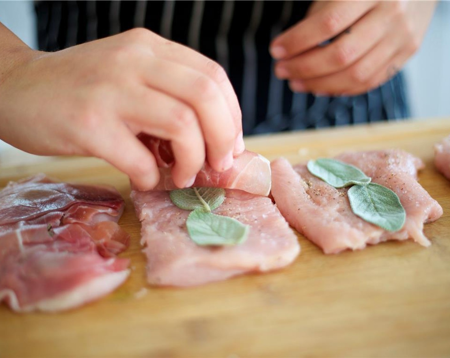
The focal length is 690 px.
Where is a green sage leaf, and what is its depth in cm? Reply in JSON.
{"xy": [337, 173], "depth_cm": 44.4}
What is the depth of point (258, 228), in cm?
39.0
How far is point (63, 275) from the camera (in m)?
0.351
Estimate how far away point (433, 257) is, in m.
0.383
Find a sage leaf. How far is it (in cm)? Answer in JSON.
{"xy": [215, 229], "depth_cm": 38.3}
